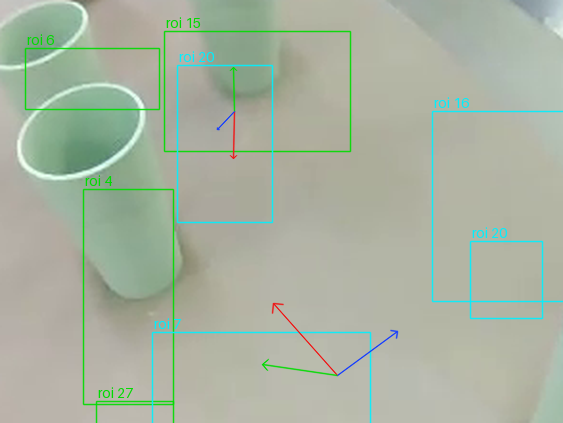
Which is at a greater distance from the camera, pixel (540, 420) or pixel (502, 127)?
pixel (502, 127)
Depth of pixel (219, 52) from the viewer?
63.8 cm
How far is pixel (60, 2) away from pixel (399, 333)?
38.4 cm
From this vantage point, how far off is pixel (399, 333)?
49.6 cm
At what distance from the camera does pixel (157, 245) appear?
50.3 cm
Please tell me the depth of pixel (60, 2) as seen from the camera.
53.7 cm
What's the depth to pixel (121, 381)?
49.5 cm
